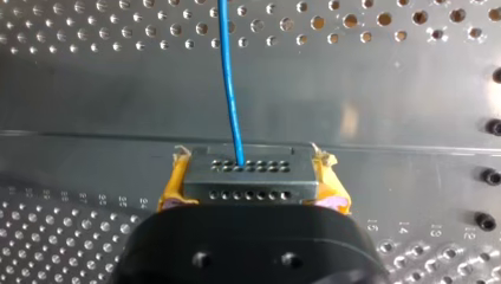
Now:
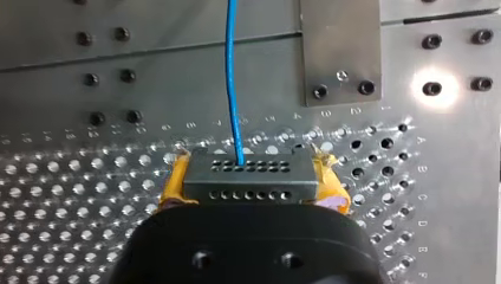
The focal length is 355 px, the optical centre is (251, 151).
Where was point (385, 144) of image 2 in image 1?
out of view
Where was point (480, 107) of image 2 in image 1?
out of view
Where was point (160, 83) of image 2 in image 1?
out of view
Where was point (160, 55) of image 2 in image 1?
out of view
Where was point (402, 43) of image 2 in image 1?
out of view
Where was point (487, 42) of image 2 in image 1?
out of view
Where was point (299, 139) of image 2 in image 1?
out of view
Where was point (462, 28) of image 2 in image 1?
out of view
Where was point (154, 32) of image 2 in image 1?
out of view
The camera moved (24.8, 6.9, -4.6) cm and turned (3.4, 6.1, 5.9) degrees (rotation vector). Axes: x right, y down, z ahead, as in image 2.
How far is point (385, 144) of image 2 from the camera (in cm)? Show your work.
Same point in image 1: out of view, so can't triangulate
Depth by eye ≈ 27.0 cm
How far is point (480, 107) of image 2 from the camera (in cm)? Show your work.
Same point in image 1: out of view, so can't triangulate
Depth by eye ≈ 25.2 cm
